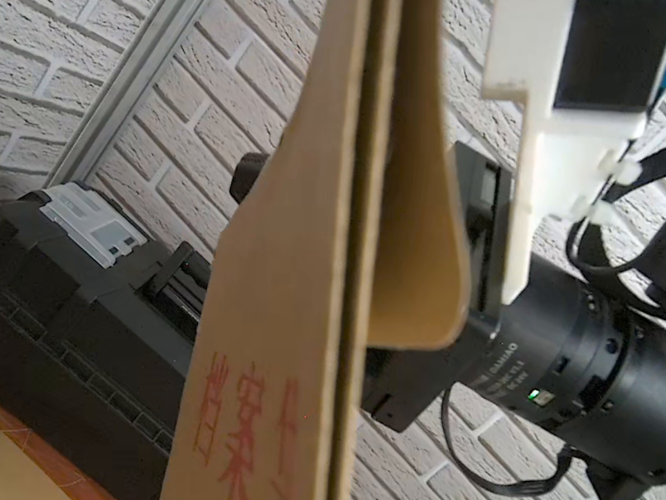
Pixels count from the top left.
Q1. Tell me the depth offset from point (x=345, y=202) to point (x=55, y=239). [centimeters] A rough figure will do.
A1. 44 centimetres.

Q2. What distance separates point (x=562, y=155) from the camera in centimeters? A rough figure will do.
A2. 20 centimetres.

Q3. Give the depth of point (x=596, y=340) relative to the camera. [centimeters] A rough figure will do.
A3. 23 centimetres.

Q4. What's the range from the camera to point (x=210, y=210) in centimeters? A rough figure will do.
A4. 76 centimetres.

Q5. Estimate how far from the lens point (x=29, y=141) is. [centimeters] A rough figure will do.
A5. 68 centimetres.

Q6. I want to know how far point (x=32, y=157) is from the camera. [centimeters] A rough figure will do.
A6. 71 centimetres.

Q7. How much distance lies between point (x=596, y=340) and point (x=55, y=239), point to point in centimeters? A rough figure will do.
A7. 47 centimetres.

